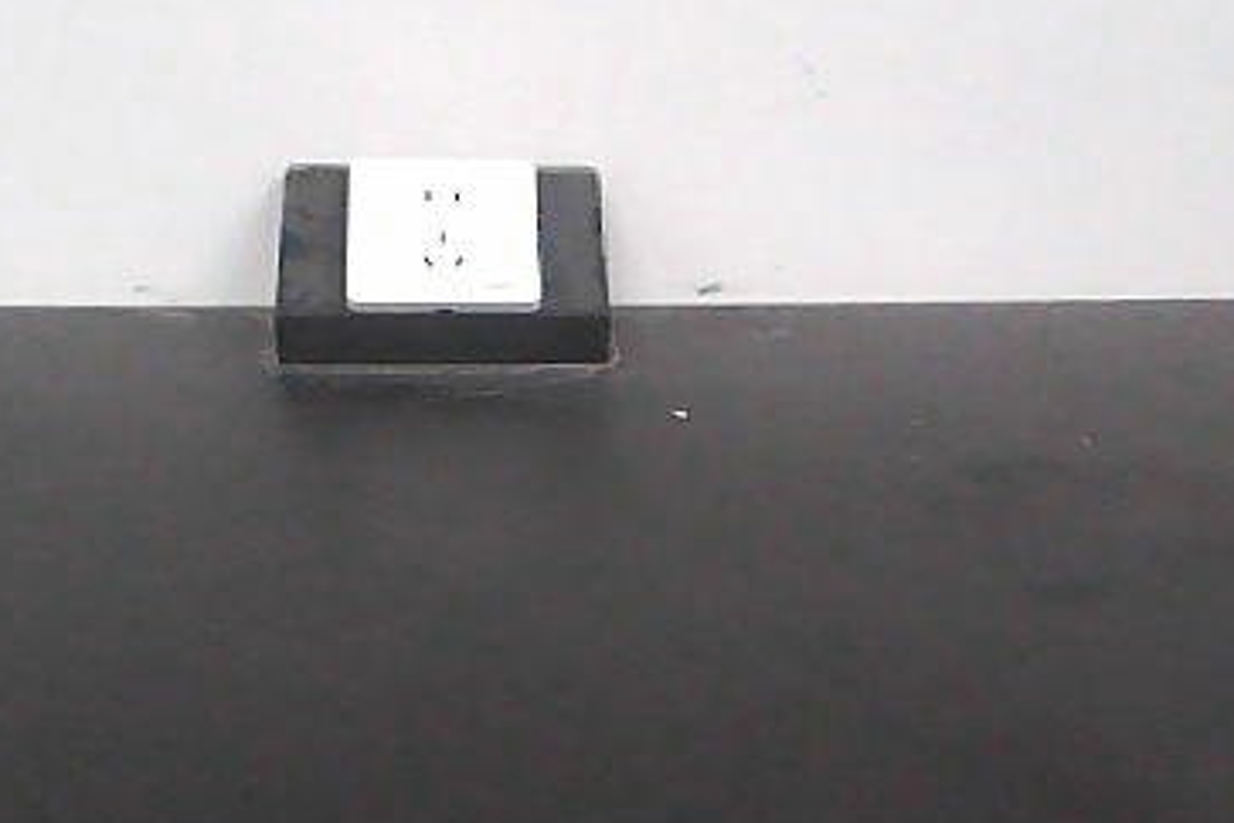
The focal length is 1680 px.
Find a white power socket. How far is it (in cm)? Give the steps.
Pixel: (443, 229)
Edge pixels: (348, 236), (538, 236)
Apparent span = 538 − 348 = 190 px
Physical span ≈ 8.4 cm
Depth = focal length × physical span ÷ apparent span = 1680 × 8.4 ÷ 190 = 74.3 cm
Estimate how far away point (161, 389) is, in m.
0.70
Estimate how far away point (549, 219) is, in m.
0.76
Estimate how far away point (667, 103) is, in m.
0.78
